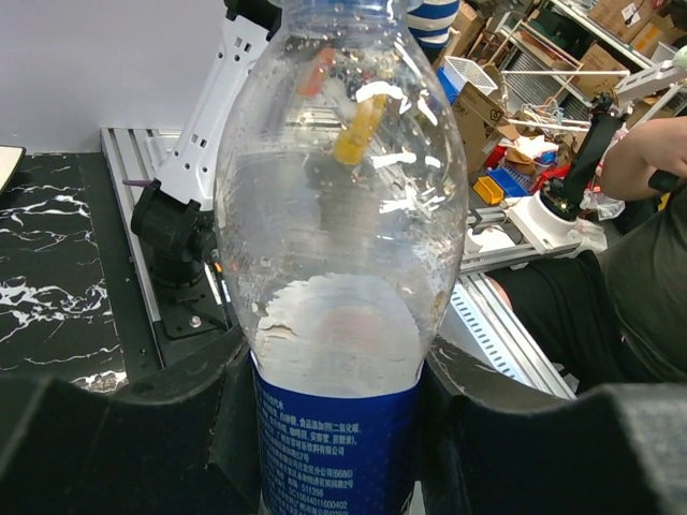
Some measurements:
farther target (the spot at (x=353, y=386), the spot at (x=471, y=235)) ... the spot at (x=471, y=235)
camera range to the spot at (x=73, y=376) ... 0.45 m
foreground pick, the spot at (x=162, y=261) vs the spot at (x=281, y=382) ... the spot at (x=281, y=382)
the spot at (x=457, y=212) camera range ... 0.09 m
